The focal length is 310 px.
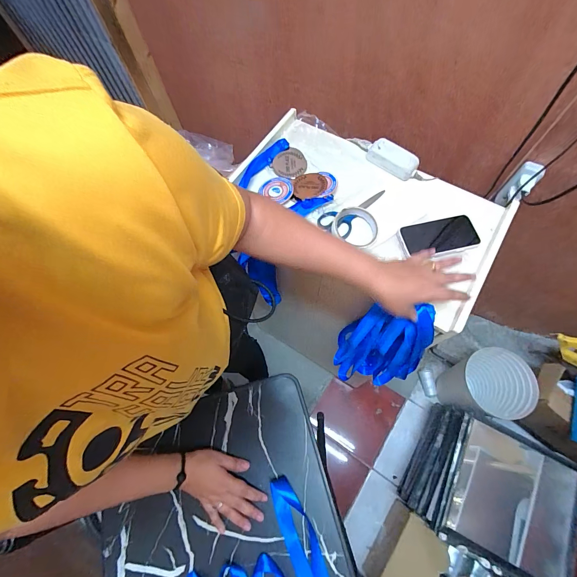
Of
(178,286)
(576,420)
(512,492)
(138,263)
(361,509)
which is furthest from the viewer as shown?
(512,492)

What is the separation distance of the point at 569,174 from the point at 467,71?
29.9 centimetres

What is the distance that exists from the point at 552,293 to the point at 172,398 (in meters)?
1.06

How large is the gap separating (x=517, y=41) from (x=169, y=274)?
0.76 m

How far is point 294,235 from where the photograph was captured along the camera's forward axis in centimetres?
40.0

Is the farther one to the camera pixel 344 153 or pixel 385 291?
pixel 344 153

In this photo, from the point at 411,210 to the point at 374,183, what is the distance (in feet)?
0.33

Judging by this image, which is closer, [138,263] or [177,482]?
[138,263]

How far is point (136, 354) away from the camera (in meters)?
0.22

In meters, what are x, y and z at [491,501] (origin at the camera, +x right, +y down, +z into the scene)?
(0.871, 0.915, 1.318)

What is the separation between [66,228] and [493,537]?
176.8cm

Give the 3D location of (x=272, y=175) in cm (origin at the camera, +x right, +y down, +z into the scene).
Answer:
(-3.4, -24.6, 66.6)

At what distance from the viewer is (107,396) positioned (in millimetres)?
244

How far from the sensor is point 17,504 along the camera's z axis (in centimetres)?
23.8

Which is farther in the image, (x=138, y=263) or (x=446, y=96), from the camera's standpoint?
(x=446, y=96)

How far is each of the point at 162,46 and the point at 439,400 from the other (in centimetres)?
155.2

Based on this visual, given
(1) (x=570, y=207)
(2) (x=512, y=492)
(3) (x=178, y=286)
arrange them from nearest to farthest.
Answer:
(3) (x=178, y=286), (1) (x=570, y=207), (2) (x=512, y=492)

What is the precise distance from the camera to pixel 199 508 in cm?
54.2

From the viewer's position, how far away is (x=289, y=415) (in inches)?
22.72

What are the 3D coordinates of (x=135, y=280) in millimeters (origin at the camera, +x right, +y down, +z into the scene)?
(-93, -5, 187)

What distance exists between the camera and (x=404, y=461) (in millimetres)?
1152

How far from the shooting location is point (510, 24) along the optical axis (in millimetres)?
556

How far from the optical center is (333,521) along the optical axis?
0.53 meters
